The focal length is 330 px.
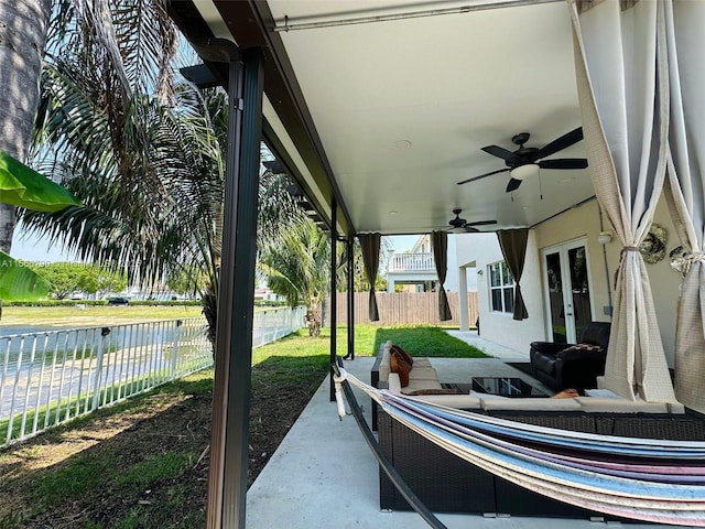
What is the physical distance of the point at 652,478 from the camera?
51.4 inches

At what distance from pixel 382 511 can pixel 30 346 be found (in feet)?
12.2

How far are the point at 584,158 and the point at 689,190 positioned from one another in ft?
9.15

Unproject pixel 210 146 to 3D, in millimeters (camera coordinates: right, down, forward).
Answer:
(-1646, -1377, 3789)

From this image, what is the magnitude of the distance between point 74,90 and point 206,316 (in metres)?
3.10

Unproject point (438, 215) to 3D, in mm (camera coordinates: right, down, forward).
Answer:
(1673, -948, 6305)

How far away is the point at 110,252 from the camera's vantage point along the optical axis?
394 centimetres

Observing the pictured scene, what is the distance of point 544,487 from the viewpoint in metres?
1.29

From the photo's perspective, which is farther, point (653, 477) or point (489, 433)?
point (489, 433)

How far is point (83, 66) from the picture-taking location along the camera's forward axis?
112 inches

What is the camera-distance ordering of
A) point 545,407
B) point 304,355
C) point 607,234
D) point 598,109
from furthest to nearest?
point 304,355, point 607,234, point 545,407, point 598,109

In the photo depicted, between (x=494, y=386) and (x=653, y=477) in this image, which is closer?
(x=653, y=477)

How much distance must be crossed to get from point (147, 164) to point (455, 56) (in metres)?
2.77

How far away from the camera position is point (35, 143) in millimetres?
3051

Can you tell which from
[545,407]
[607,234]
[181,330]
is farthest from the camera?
[181,330]

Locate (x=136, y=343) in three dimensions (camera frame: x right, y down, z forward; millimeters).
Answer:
(-3085, 1123, 4645)

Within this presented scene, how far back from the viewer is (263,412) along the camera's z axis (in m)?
4.16

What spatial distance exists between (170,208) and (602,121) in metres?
4.16

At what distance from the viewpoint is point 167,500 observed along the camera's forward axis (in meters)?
2.37

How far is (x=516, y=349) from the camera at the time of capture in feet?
26.2

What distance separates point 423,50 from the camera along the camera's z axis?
2.05 m

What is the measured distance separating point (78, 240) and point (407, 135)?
378cm

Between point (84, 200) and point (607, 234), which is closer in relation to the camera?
point (84, 200)
